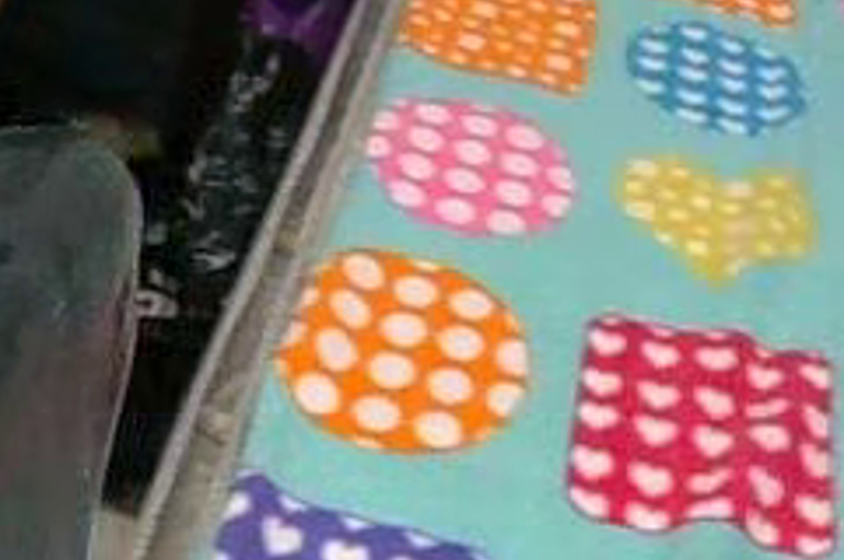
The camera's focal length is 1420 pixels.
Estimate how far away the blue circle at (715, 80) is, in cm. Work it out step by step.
True size ≈ 12.0 cm
Edge pixels: (631, 45), (799, 115)
Size in the image = √((799 - 631)² + (115 - 45)²) = 182 px
Depth = focal length × true size / size in the image = 1420 × 12.0 / 182 = 93.6 cm
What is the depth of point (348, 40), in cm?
96.4
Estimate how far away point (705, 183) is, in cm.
84.1
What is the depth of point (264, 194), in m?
1.020
